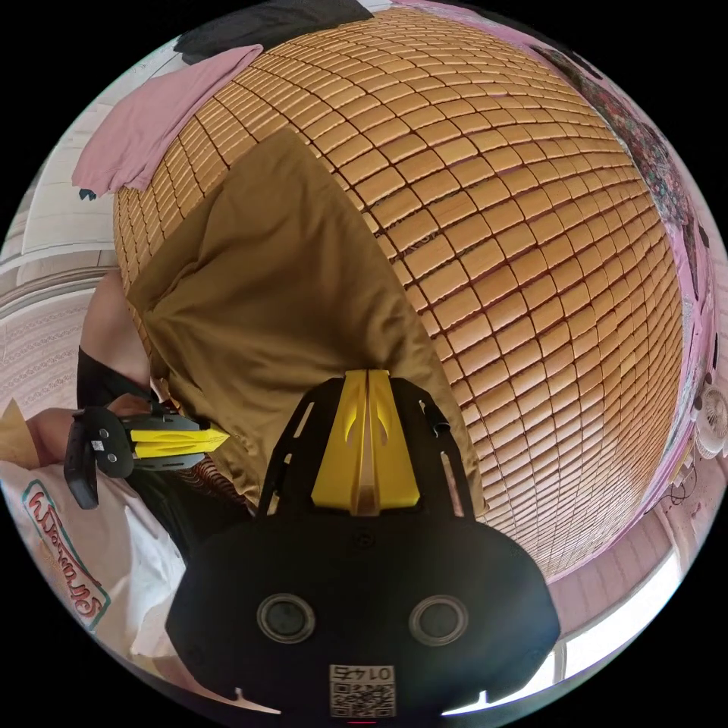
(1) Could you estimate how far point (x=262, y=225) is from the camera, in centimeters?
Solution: 13.8 centimeters
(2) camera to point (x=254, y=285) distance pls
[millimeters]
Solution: 155 millimeters
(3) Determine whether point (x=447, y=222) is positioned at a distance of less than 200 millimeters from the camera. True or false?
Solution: true
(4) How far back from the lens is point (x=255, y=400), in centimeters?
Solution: 19.1 centimeters
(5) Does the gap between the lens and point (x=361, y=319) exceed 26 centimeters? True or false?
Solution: false
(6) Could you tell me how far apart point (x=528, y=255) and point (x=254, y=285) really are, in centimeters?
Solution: 22.5 centimeters
